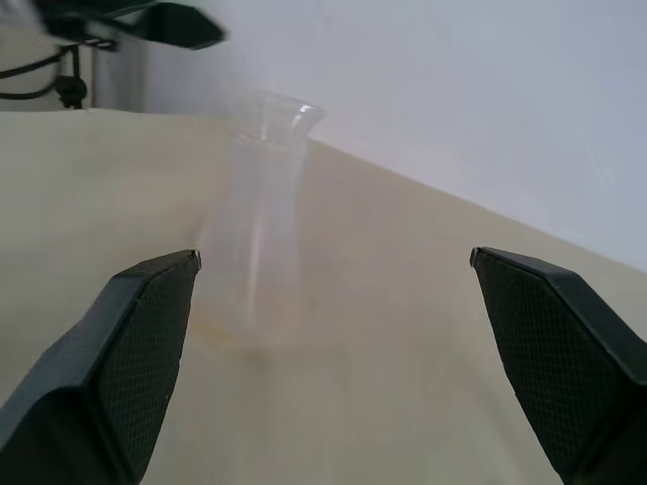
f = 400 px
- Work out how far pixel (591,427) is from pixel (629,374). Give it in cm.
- 1.2 centimeters.
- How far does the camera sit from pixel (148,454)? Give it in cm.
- 7.1 centimeters.
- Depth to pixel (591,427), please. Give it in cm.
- 6.2 centimeters.
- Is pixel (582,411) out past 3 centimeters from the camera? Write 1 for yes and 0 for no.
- 1
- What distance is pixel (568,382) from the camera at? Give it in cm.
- 6.6 centimeters.
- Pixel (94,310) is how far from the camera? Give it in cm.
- 6.6 centimeters.
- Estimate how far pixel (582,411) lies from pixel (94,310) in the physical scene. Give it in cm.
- 8.2 centimeters.
